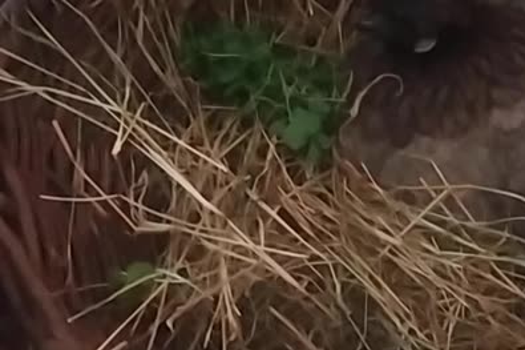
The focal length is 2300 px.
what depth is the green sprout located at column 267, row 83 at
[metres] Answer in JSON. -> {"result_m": 1.64}
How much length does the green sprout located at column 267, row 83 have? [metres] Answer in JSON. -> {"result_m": 0.13}
